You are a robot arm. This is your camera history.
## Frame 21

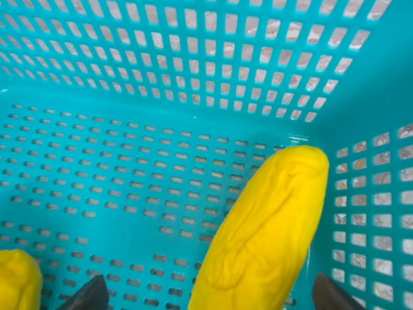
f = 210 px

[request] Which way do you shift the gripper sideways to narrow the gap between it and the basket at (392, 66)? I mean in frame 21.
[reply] Right
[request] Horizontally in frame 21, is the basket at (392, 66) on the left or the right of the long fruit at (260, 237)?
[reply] Right
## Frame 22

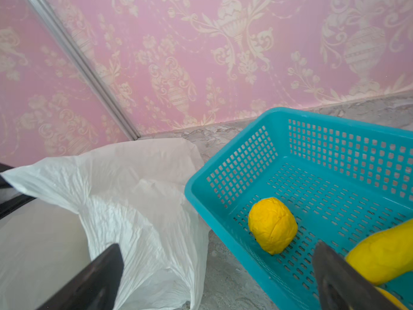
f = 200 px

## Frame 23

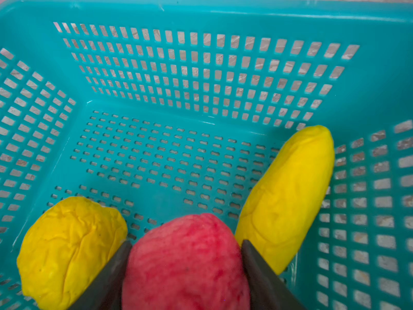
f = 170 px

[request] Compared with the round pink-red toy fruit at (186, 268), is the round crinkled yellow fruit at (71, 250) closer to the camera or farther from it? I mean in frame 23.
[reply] Farther
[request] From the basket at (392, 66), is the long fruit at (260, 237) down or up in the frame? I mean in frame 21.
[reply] Down
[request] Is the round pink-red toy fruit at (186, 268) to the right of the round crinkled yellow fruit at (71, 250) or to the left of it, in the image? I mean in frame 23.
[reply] Right
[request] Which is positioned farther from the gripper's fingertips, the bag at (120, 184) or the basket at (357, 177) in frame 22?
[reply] The basket
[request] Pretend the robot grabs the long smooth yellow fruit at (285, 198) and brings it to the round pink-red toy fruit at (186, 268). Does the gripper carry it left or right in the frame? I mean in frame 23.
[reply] Left
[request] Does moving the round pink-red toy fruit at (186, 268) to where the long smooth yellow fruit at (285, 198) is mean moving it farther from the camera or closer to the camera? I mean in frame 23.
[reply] Farther
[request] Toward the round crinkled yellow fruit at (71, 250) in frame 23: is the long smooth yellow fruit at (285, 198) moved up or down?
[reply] Down
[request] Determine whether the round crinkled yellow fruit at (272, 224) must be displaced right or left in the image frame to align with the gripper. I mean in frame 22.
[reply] Left
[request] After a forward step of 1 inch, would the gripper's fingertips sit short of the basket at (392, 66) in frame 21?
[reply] Yes
